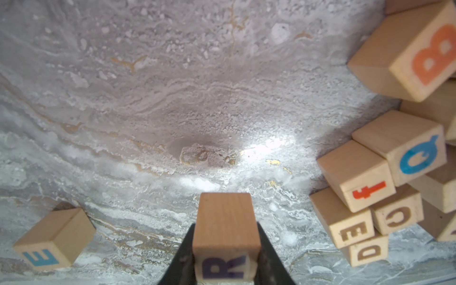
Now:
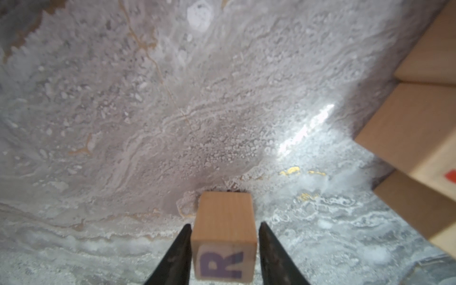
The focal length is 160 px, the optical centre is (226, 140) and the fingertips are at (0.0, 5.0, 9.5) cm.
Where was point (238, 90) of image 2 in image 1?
[274, 93]
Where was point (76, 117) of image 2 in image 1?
[142, 35]
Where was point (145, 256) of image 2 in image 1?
[123, 182]
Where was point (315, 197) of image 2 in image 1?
[277, 186]
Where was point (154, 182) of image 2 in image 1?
[175, 124]
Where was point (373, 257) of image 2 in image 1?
[287, 239]
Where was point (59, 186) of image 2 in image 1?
[78, 82]
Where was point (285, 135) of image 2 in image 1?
[284, 137]
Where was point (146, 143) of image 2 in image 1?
[189, 90]
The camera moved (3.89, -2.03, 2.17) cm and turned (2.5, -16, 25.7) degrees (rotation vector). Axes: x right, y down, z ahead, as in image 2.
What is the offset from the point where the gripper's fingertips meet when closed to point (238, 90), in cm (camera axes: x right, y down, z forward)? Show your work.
In image 1: (274, 93)
Lens distortion: small
With the camera's turn undone = (274, 93) rotated by (-2.5, 16, -25.7) degrees = (298, 67)
Shift in x = 298 - 238 = 60 px
Pixels from centre = 298 - 226 = 72 px
Depth = (focal length × move right - pixels from centre × move ahead) / shift = (160 × 3.89 - 72 × 2.17) / 60 = (622.4 - 156.24) / 60 = 466.16 / 60 = 7.8 cm
Right of the camera = (x - centre x) × depth / focal length = (238 - 226) × 7.8 / 160 = 0.6 cm
Down from the camera = (y - centre y) × depth / focal length = (90 - 140) × 7.8 / 160 = -2.4 cm
Offset = (right, down, depth) - fingertips = (0.6, -2.4, 7.8) - (0.0, 5.0, 9.5) = (0.6, -7.4, -1.7) cm
Between the fingers? no
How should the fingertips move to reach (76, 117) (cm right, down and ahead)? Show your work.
In image 1: (142, 35)
Lens distortion: small
With the camera's turn undone = (142, 35) rotated by (-2.5, 16, -25.7) degrees = (164, 87)
Shift in x = 164 - 76 = 88 px
Pixels from centre = 164 - 226 = -62 px
Depth = (focal length × move right - pixels from centre × move ahead) / shift = (160 × 3.89 - (-62) × 2.17) / 88 = (622.4 - (-134.54)) / 88 = 756.94 / 88 = 8.6 cm
Right of the camera = (x - centre x) × depth / focal length = (76 - 226) × 8.6 / 160 = -8.1 cm
Down from the camera = (y - centre y) × depth / focal length = (117 - 140) × 8.6 / 160 = -1.2 cm
Offset = (right, down, depth) - fingertips = (-8.1, -1.2, 8.6) - (0.0, 5.0, 9.5) = (-8.1, -6.2, -0.9) cm
Between the fingers? no
